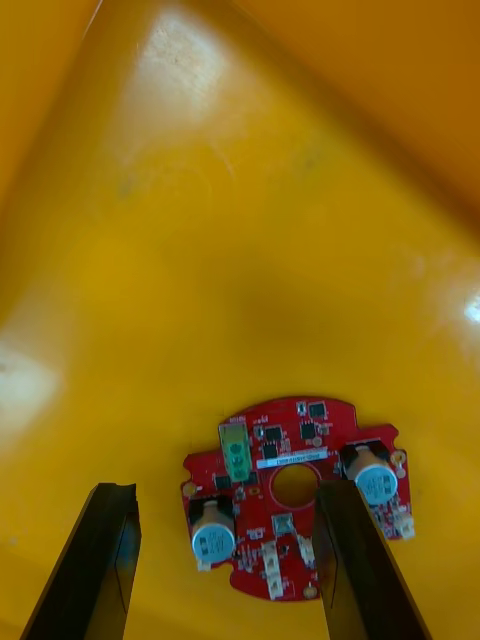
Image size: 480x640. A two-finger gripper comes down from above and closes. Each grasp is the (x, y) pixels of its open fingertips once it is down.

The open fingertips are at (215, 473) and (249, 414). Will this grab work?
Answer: Yes

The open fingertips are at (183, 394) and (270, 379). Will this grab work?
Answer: No

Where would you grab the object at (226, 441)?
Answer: [[193, 452], [276, 441]]

